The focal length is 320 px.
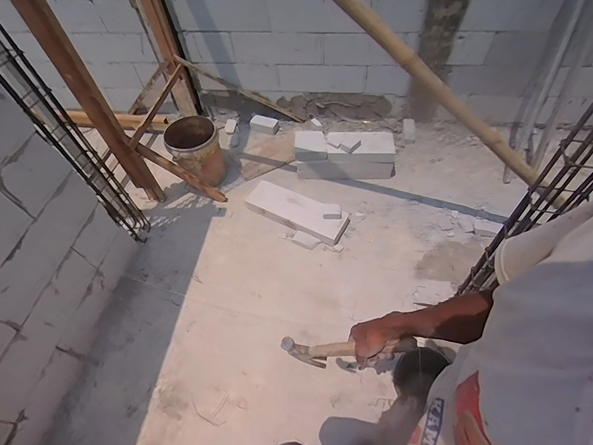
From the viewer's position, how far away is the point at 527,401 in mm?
218

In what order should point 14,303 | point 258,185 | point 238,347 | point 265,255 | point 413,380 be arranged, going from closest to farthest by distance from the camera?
point 14,303
point 413,380
point 238,347
point 265,255
point 258,185

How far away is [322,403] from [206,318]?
64.3 cm

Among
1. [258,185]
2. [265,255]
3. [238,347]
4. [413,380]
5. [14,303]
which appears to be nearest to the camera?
[14,303]

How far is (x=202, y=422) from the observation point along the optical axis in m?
1.273

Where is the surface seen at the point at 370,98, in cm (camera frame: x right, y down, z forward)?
(47.1, -79.1, 199.3)

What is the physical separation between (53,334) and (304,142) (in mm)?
1485

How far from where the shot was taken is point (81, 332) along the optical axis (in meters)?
1.383

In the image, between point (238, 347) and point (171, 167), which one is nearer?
point (238, 347)

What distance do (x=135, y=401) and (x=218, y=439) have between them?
1.288 ft

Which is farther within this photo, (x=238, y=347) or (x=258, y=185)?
(x=258, y=185)

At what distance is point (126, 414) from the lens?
131.8cm

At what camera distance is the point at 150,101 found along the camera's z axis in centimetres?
244.2

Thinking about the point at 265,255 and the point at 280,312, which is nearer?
the point at 280,312

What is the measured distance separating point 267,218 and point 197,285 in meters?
0.514

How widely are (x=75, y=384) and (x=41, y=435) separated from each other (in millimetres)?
177

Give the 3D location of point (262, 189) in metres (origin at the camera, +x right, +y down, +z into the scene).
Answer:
(-0.201, -0.197, 1.896)

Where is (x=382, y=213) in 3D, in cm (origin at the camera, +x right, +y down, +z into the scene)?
(48.1, -5.4, 177.0)

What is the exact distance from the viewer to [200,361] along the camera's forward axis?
1415 millimetres

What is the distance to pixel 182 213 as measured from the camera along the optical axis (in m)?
1.931

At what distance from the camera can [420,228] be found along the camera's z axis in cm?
168.2

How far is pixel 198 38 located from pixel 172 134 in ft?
2.361

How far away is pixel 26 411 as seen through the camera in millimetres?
1149
